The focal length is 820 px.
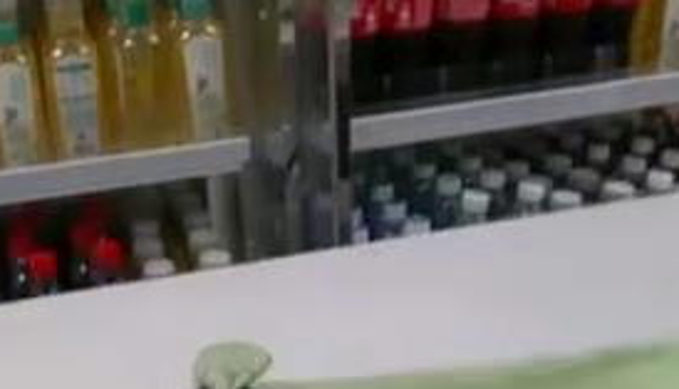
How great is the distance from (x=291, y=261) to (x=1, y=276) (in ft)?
2.060

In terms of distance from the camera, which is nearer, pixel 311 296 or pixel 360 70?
pixel 311 296

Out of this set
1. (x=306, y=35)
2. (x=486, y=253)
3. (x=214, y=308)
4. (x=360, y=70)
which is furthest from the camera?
(x=360, y=70)

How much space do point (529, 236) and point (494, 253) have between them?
3.3 cm

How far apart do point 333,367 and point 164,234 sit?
76.0cm

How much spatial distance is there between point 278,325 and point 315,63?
1.546 ft

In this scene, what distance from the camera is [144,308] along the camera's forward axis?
1.401 ft

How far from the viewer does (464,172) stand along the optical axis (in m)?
1.241

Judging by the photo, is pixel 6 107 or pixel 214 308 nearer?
pixel 214 308

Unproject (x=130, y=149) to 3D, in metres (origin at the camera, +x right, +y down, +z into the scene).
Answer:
(-0.244, -0.052, 0.923)

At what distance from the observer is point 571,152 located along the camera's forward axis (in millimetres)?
1368

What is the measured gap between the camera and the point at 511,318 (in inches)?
16.75

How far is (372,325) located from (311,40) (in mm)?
474

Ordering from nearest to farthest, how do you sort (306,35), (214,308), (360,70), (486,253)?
(214,308), (486,253), (306,35), (360,70)

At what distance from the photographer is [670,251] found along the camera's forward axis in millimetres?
502

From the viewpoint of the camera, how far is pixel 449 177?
1.173 meters

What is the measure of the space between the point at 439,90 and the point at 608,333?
677mm

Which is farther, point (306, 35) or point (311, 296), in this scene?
point (306, 35)

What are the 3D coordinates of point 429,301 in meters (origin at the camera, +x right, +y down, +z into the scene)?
(0.045, 0.056, 0.440)

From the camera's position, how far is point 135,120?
3.016ft

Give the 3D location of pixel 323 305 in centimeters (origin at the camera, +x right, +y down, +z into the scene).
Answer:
(-1.0, 5.9, 43.4)

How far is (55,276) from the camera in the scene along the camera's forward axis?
92.7 cm

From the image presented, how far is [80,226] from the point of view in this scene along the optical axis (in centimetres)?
99.0
